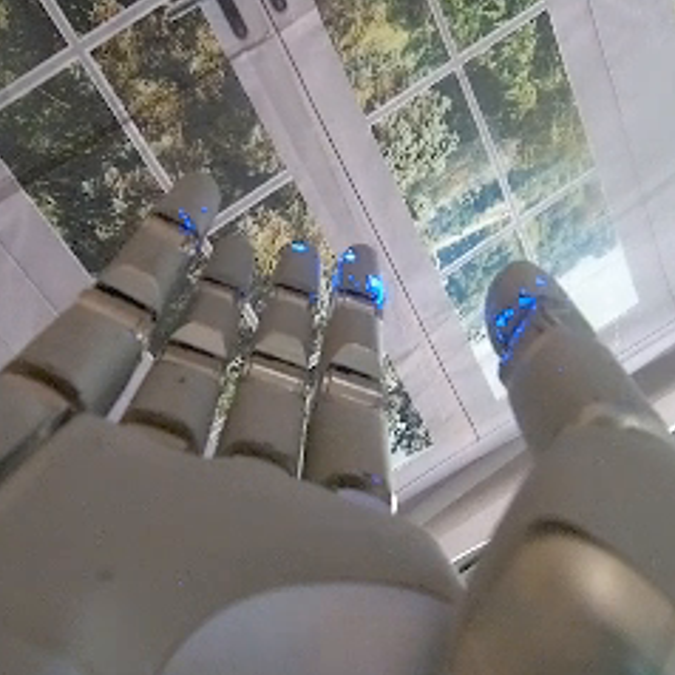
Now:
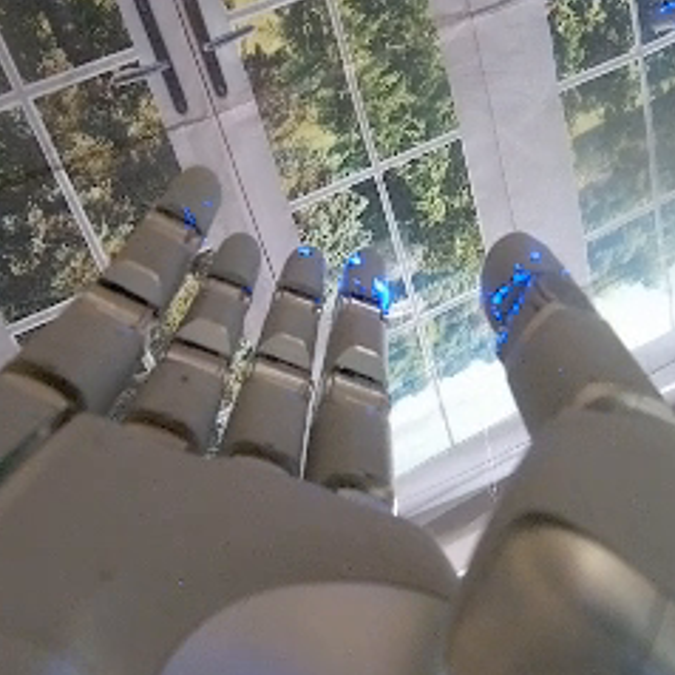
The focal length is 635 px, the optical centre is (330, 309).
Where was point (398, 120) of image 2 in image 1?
[475, 1]
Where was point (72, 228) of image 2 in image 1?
[149, 181]
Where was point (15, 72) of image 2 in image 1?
[67, 25]
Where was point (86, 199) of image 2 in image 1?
[158, 149]
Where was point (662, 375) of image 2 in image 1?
out of view
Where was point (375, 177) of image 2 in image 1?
[456, 71]
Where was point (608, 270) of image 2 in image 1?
out of view
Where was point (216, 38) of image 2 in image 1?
out of view
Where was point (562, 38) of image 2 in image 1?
out of view
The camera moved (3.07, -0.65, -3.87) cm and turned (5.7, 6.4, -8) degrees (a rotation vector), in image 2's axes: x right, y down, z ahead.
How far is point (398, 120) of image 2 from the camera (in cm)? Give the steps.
Match in image 1: (475, 1)
Lens distortion: small, but non-square pixels can throw off triangulation
Depth ~ 74.2 cm
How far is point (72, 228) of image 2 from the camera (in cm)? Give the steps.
Match in image 1: (149, 181)
Lens distortion: small, but non-square pixels can throw off triangulation
Depth ~ 65.9 cm
